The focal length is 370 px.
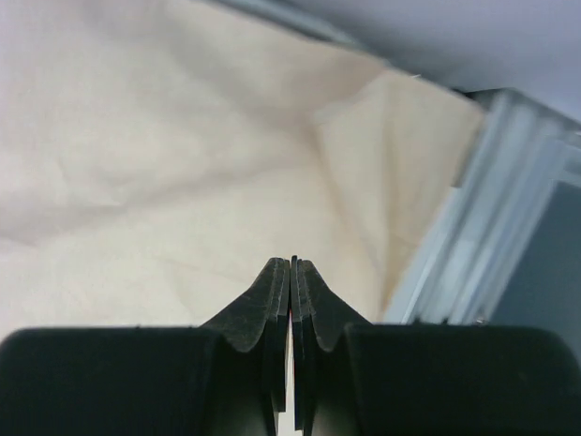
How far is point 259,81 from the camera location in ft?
0.782

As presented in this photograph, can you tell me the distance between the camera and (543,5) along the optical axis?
16.4 centimetres

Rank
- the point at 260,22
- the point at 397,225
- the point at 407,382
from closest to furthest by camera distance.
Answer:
the point at 407,382 → the point at 260,22 → the point at 397,225

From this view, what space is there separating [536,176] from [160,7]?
0.309m

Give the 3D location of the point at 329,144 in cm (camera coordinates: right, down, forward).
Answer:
(2.8, -5.2, 26.1)

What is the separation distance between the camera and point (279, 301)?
94mm

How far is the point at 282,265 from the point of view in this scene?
0.128 meters

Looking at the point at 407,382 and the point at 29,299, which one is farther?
the point at 29,299

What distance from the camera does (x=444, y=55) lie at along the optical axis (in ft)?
0.833

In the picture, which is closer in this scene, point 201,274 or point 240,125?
point 240,125

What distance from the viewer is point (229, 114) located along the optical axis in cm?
23.9

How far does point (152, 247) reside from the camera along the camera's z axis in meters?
0.255

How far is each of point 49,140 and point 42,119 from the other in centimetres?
1.2

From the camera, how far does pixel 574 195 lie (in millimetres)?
318

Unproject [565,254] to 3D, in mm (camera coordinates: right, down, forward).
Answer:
(255, 34, 338)

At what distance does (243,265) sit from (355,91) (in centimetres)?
14.8

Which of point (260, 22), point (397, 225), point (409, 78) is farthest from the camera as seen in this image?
point (397, 225)

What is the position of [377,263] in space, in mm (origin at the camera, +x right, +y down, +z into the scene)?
(70, 36, 297)

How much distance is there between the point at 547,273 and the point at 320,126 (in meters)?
0.262

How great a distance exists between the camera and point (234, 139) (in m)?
0.245

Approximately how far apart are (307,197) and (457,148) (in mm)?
126

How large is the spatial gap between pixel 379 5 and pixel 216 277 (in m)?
0.209

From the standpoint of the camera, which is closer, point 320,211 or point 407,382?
point 407,382
